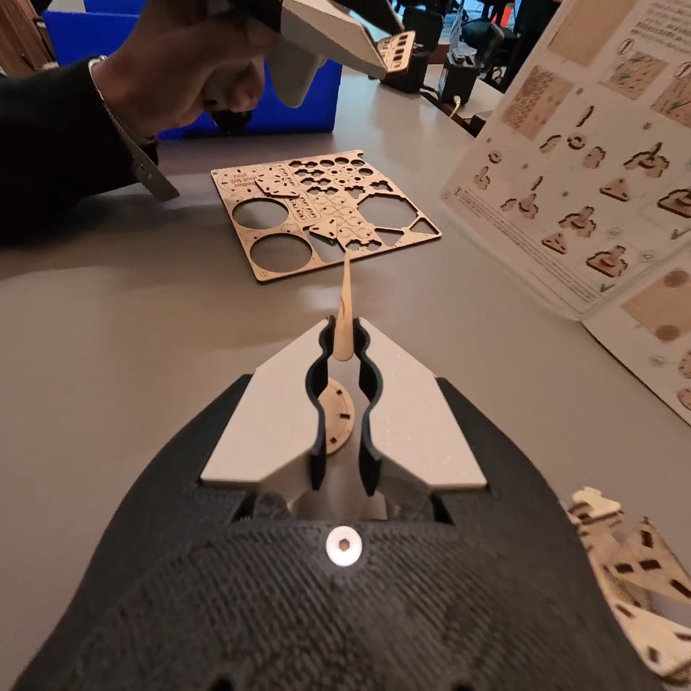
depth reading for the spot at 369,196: 32 cm
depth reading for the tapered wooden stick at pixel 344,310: 15 cm
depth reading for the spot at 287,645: 4 cm
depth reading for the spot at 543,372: 21 cm
